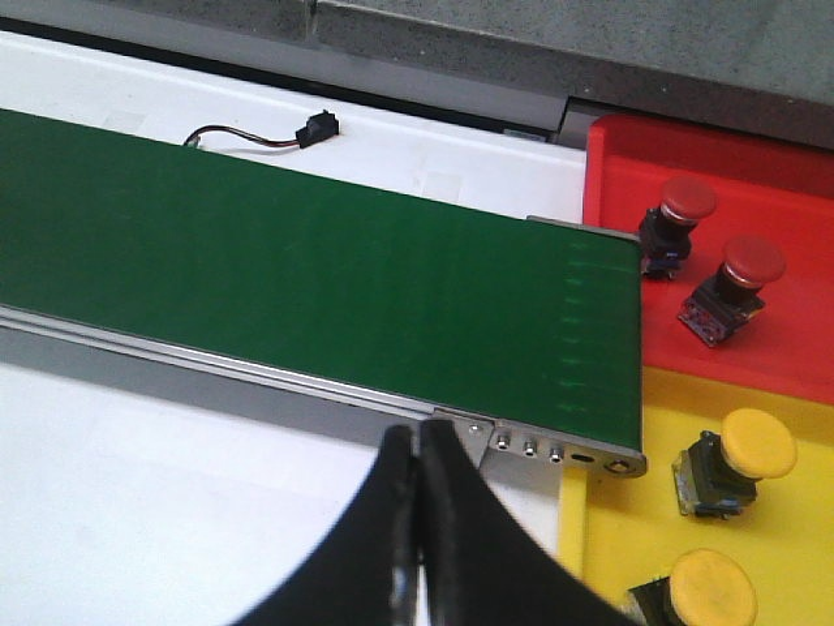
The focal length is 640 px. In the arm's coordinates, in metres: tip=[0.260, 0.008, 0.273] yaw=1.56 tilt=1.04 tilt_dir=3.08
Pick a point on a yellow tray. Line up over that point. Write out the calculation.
Yellow tray: pixel (606, 553)
Spot straight below the gripper: below the image
Gap right in the image ≈ 0.125 m
Gap up in the image ≈ 0.070 m
Image right, in the arm's axes = (cos(yaw), sin(yaw)) = (cos(1.56), sin(1.56)) = (0.011, 1.000)
Image up, in the arm's axes = (-sin(yaw), cos(yaw)) = (-1.000, 0.011)
Move = gap right · image right + gap up · image up = 0.125 · (0.011, 1.000) + 0.070 · (-1.000, 0.011) = (-0.069, 0.126) m
New position = tip + move = (0.260, 0.008) + (-0.069, 0.126) = (0.191, 0.134) m
Distance to move = √((-0.069)² + 0.126²) = 0.144 m
Lined up to begin with (within 0.02 m)? 0.144 ≥ 0.02, so no
